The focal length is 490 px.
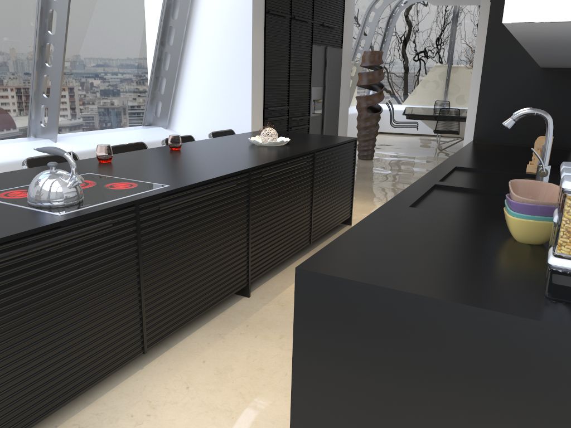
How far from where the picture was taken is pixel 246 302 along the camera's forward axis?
315 cm

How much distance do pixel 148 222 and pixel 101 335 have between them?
1.75 ft

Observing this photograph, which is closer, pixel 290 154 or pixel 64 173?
pixel 64 173

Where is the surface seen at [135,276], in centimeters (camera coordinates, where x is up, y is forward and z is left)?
(-29, 225, 68)

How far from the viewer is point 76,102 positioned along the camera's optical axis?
5226 millimetres

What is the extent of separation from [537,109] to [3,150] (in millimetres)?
4185

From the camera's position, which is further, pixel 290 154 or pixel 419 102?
pixel 419 102

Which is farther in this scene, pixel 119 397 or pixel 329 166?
pixel 329 166

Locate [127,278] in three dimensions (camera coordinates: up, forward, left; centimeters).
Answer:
(-29, 220, 70)

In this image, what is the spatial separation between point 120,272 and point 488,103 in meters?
3.72

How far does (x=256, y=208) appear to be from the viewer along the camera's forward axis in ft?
10.3

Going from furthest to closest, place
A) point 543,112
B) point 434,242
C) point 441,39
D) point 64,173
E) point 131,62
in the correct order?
point 441,39 > point 131,62 > point 543,112 > point 64,173 > point 434,242

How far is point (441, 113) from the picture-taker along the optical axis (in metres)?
9.63

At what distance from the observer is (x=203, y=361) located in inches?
97.9

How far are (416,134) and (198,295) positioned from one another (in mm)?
11275

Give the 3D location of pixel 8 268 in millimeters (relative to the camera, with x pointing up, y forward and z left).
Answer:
(-188, 1689, 946)

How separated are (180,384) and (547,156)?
2069 mm

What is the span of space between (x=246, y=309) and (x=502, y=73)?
316 cm

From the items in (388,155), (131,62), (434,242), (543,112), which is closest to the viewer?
(434,242)

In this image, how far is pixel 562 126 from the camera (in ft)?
14.1

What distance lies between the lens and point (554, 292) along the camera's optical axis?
4.15 ft

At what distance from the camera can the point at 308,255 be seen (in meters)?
4.00

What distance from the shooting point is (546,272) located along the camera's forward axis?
4.58 ft
